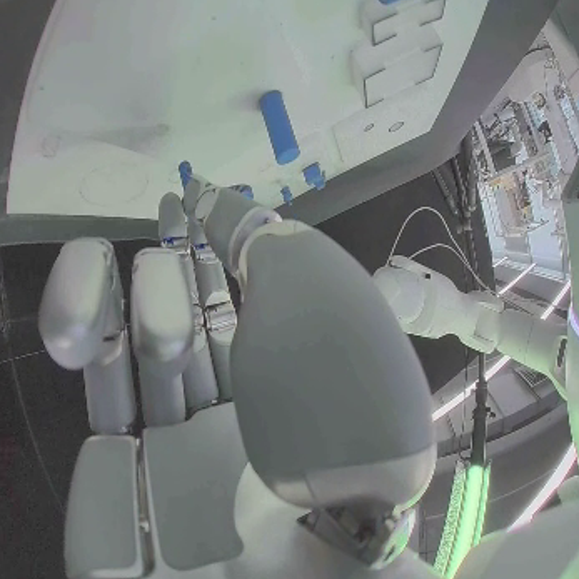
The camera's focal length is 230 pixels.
[request] What is the depth value of the spot at pixel column 115, row 164? Use metres. No need to be exact. Just the number.
[reply] 0.13
[request] Compared with the spot at pixel column 397, row 144, is the spot at pixel column 264, row 72 farther from the camera? Return a boolean.
[reply] false
[request] camera distance: the spot at pixel column 356, row 251 less than the spot at pixel column 367, row 144? Return a boolean.
[reply] false
[request] 0.4 m: is the spot at pixel column 449, row 351 farther than that from the camera? Return a boolean.
[reply] true
[request] Straight-line distance, the spot at pixel column 264, row 72 to the spot at pixel column 449, row 351? Use metres. No need to be exact. Just the number.
[reply] 1.26
[request] Please report the distance between the lens and the spot at pixel column 217, row 164. Use metres. No need to be exact. Just the number.
[reply] 0.20
